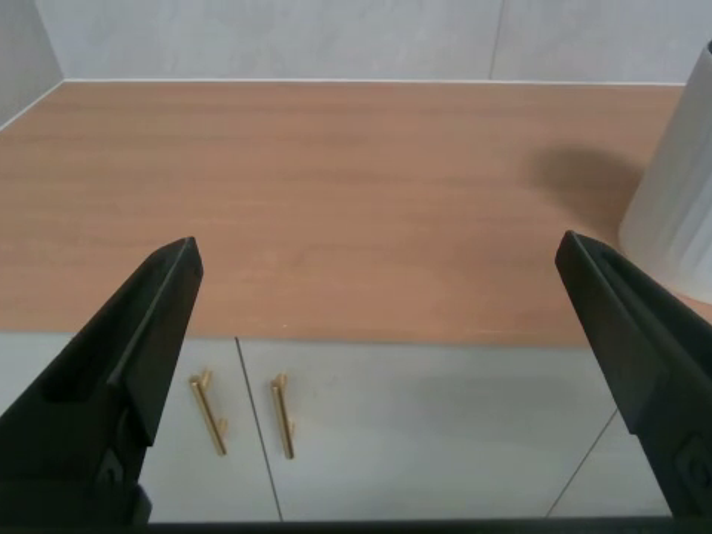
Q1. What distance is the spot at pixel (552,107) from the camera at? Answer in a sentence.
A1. Along the camera's viewing axis, the spot at pixel (552,107) is 78.8 cm out.

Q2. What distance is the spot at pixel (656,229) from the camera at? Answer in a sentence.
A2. Along the camera's viewing axis, the spot at pixel (656,229) is 44.3 cm out.

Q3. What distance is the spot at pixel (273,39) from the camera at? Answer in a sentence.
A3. Along the camera's viewing axis, the spot at pixel (273,39) is 82.6 cm out.

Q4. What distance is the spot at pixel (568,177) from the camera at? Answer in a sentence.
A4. Along the camera's viewing axis, the spot at pixel (568,177) is 62.1 cm out.

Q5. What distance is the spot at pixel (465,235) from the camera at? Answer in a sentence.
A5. Along the camera's viewing axis, the spot at pixel (465,235) is 52.7 cm out.

